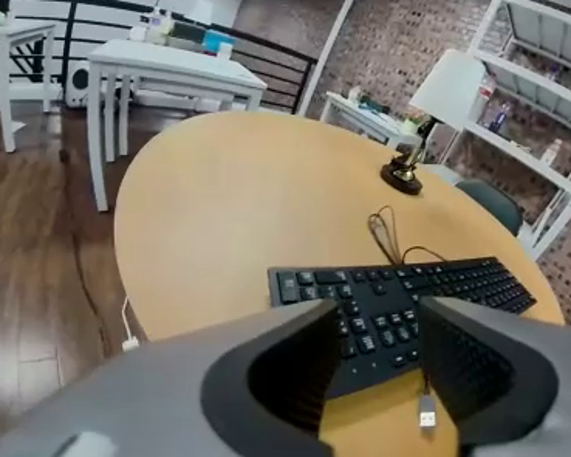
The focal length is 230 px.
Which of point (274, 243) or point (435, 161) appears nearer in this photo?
point (274, 243)

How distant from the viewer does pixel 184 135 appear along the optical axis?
47.6 cm

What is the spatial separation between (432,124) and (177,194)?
23.01 inches

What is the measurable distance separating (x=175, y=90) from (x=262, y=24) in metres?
4.84

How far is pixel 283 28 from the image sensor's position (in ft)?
11.54

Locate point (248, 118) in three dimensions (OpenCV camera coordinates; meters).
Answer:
(-0.124, -0.315, 0.669)

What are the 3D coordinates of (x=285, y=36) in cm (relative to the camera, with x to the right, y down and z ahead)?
(-25.6, -338.6, 349.1)

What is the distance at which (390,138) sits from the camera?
54.38 inches

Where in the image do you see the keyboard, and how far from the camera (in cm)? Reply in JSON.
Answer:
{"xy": [400, 296], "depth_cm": 25.9}

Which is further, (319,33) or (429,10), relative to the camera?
(319,33)

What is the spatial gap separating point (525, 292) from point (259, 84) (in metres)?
1.33

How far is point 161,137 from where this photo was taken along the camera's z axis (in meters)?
0.45

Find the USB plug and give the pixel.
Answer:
(426,419)

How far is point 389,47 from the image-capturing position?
1.91 metres

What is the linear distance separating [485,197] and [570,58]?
134.6 centimetres

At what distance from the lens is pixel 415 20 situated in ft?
5.13

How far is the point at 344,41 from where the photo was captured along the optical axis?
2.42 meters

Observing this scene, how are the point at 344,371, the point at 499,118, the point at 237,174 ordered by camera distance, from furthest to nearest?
the point at 499,118
the point at 237,174
the point at 344,371

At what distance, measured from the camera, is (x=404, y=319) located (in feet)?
0.77
